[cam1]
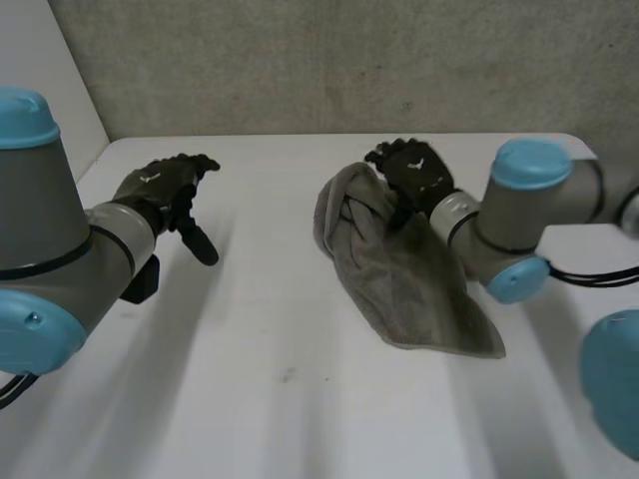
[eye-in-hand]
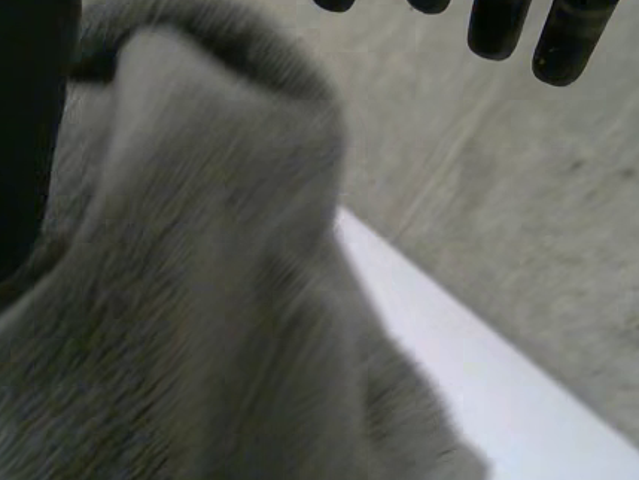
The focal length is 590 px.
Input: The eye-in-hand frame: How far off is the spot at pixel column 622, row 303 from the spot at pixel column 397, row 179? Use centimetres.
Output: My estimate is 21.8 centimeters.
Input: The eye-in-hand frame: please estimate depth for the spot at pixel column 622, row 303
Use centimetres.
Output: Around 45.6 centimeters.
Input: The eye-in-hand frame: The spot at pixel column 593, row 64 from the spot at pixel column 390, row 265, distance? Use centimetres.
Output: About 23.2 centimeters apart.
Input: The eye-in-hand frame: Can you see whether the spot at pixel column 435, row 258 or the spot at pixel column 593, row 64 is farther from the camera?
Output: Farther: the spot at pixel column 435, row 258
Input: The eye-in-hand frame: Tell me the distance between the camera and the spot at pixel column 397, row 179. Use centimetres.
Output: 55.8 centimeters or so.
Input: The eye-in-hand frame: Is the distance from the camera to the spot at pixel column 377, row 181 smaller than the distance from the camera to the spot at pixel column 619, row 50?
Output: Nope.
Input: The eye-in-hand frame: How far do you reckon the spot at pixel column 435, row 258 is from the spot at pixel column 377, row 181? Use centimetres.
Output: ~9.5 centimeters
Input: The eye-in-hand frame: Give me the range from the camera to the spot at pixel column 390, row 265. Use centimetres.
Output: I'd estimate 50.4 centimeters.
